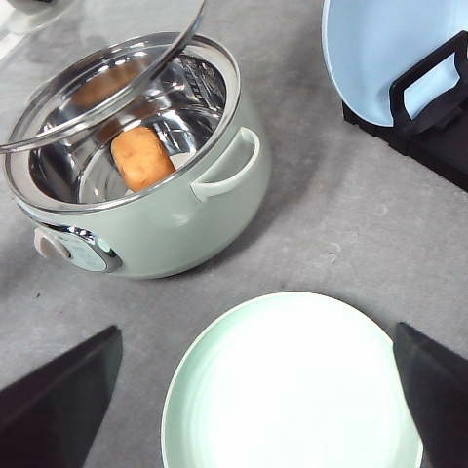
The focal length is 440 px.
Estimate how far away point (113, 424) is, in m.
0.391
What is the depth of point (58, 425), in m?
0.091
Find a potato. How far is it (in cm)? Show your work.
Position in the image: (143, 159)
Edge pixels: (117, 169), (162, 145)
Apparent span = sqrt((162 - 117)**2 + (169 - 145)**2) = 51 px
True span ~ 5.1 cm
Depth = focal length * true span / apparent span = 440 * 5.1 / 51 = 44.0 cm
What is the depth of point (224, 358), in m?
0.385
